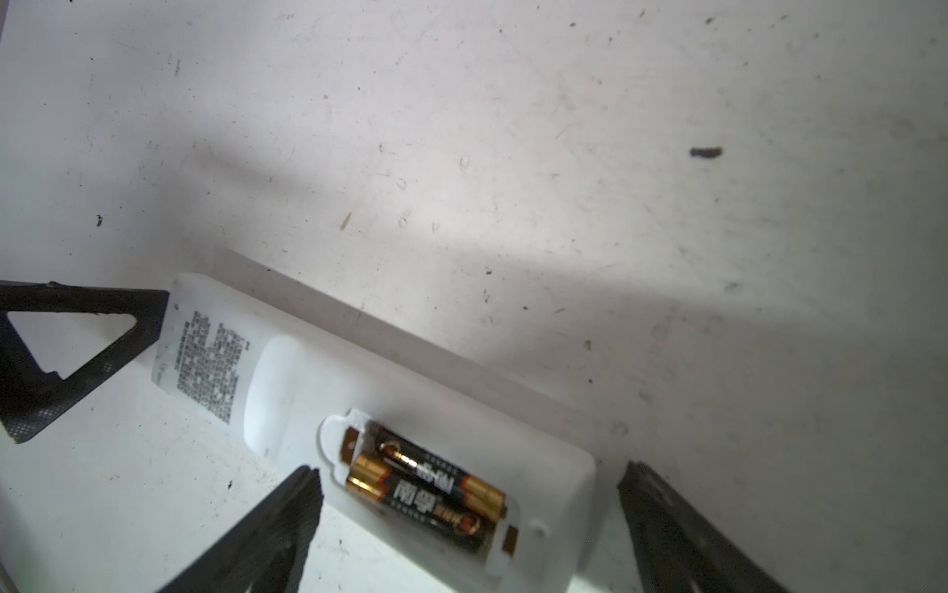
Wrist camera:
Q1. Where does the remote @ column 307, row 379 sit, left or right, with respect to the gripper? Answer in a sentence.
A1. To bring the tool in line with the remote @ column 307, row 379, nudge it left.

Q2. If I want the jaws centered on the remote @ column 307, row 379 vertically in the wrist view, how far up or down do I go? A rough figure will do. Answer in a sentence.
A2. In the gripper's frame, the remote @ column 307, row 379's up/down displacement from the approach line is 8 millimetres up.

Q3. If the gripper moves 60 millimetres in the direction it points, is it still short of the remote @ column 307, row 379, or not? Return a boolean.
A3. false

